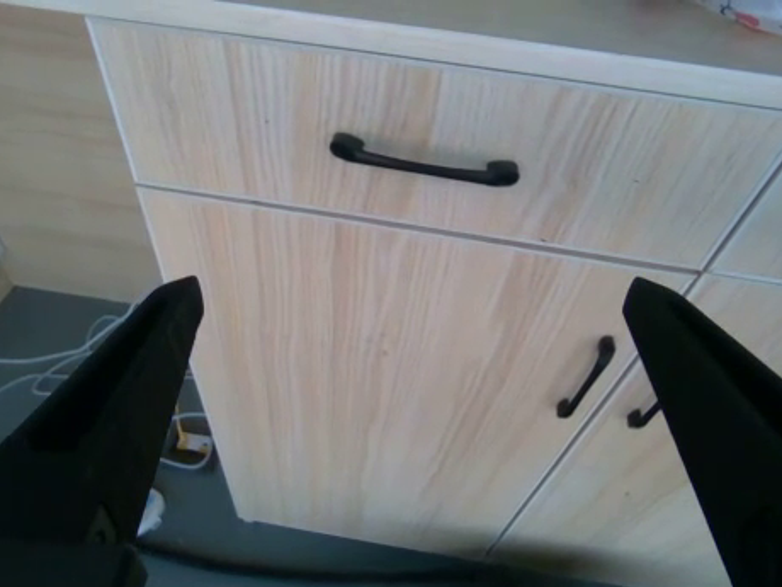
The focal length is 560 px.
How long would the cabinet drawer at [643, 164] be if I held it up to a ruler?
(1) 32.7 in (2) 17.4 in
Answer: (2) 17.4 in
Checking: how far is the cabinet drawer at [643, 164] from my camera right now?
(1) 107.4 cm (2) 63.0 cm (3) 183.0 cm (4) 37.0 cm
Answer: (4) 37.0 cm
